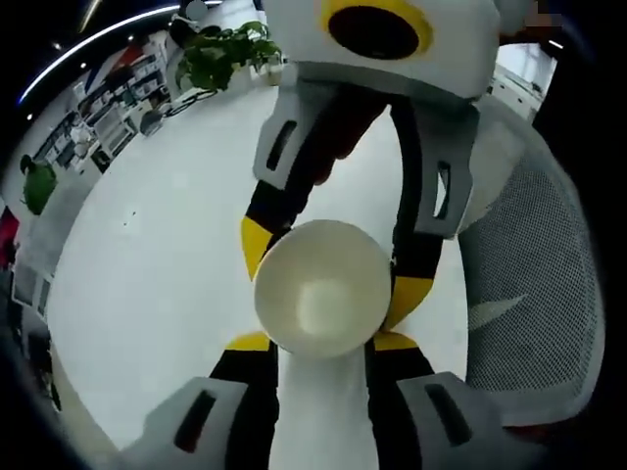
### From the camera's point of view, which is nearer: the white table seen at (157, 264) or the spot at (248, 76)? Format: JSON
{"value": "white table seen at (157, 264)"}

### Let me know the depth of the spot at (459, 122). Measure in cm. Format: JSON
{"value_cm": 6.1}

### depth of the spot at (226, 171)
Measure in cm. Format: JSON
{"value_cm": 34.1}

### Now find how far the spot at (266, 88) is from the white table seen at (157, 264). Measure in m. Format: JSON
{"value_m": 0.656}

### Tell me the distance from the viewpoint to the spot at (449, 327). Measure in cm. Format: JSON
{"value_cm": 18.3}

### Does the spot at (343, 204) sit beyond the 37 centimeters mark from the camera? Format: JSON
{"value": false}

